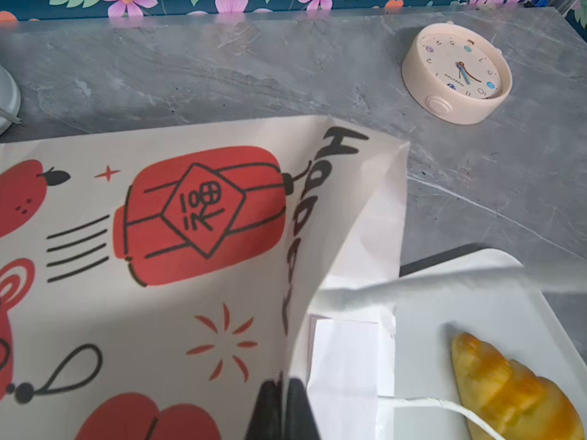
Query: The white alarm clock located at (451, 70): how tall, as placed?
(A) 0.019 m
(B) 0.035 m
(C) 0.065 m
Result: B
